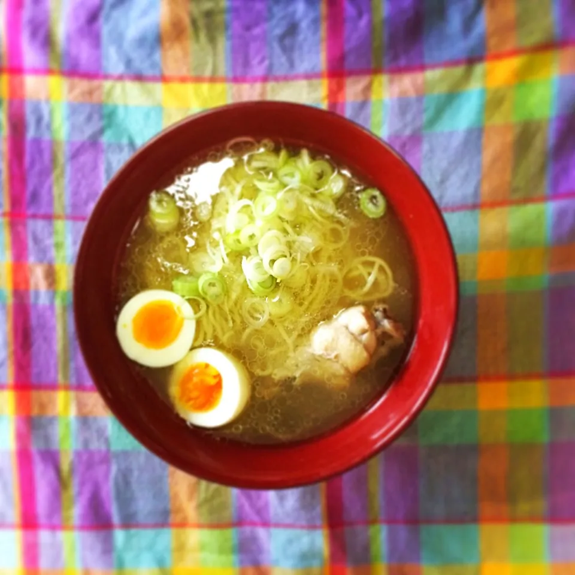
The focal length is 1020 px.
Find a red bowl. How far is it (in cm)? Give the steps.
Position in the image: (145, 398)
Edges: (139, 440), (394, 153)
Size in the image = sqrt((394 - 139)**2 + (440 - 153)**2) = 384 px
Actual size ~ 20.9 cm
Distance from the camera = focal length * actual size / size in the image = 1020 * 20.9 / 384 = 55.5 cm
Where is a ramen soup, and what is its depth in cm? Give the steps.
Position in the image: (265, 291)
Edges: (222, 148), (311, 435)
Size in the image = sqrt((311 - 222)**2 + (435 - 148)**2) = 300 px
Actual size ~ 16.6 cm
Distance from the camera = focal length * actual size / size in the image = 1020 * 16.6 / 300 = 56.4 cm
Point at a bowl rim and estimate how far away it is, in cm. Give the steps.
Position in the image: (276, 448)
Edges: (126, 160), (393, 439)
Size in the image = sqrt((393 - 126)**2 + (439 - 160)**2) = 386 px
Actual size ~ 20.6 cm
Distance from the camera = focal length * actual size / size in the image = 1020 * 20.6 / 386 = 54.4 cm
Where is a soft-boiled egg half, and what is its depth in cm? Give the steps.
Position in the image: (209, 387)
Edges: (171, 374), (247, 401)
Size in the image = sqrt((247 - 171)**2 + (401 - 374)**2) = 81 px
Actual size ~ 4.4 cm
Distance from the camera = focal length * actual size / size in the image = 1020 * 4.4 / 81 = 55.4 cm
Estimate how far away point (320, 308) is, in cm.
55.2
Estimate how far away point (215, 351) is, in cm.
55.4
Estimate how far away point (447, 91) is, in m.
0.61
